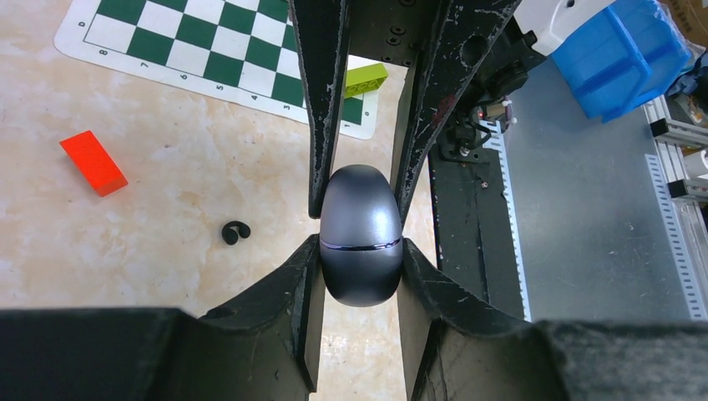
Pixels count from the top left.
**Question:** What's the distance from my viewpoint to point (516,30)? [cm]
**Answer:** Roughly 37.9 centimetres.

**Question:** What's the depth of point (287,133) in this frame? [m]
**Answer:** 0.409 metres or so.

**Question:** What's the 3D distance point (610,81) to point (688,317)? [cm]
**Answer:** Around 39.6 centimetres, point to point.

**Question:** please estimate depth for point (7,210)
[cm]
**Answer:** The camera is 29.3 centimetres from point (7,210).

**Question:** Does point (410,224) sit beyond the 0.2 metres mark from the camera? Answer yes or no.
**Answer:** yes

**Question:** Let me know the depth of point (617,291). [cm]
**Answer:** Its depth is about 52.9 centimetres.

